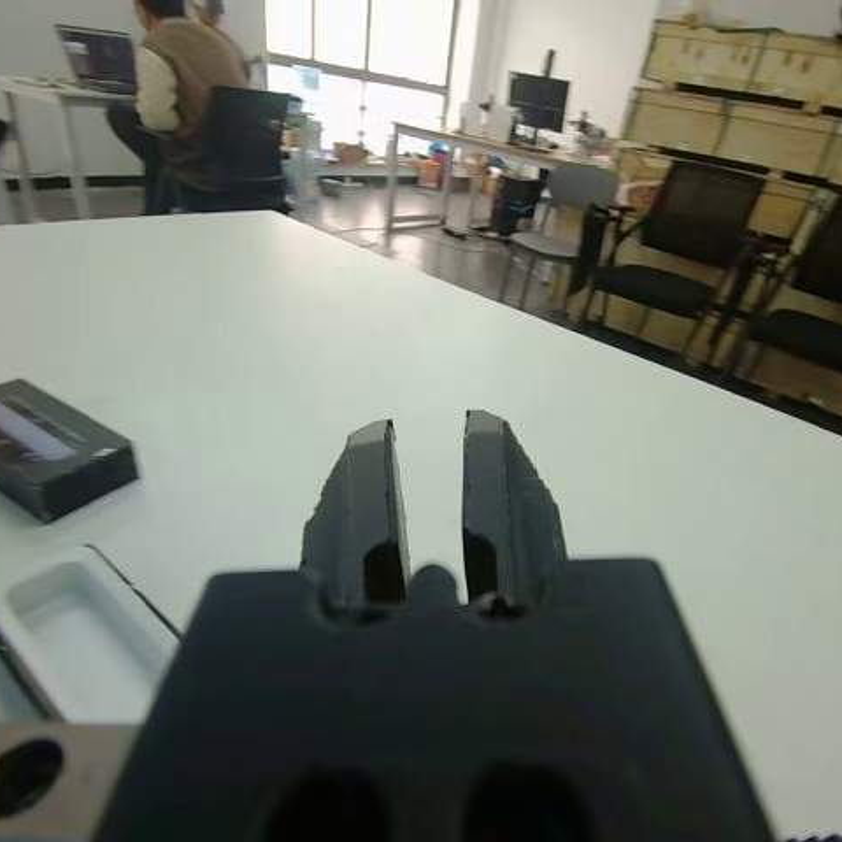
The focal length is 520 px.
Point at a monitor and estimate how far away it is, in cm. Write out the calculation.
Location: (537, 97)
Opposite edges: (510, 98), (565, 105)
Apparent span = sqrt((565 - 510)^2 + (105 - 98)^2) = 55 px
Real span: about 37.3 cm
Distance from the camera = focal length * real span / apparent span = 520 * 37.3 / 55 = 352.7 cm
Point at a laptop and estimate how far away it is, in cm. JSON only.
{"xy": [100, 57], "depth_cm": 236.7}
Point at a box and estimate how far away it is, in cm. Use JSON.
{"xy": [53, 460], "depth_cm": 27.3}
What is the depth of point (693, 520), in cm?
35.7
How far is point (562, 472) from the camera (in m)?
0.380
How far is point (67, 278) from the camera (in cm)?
54.0
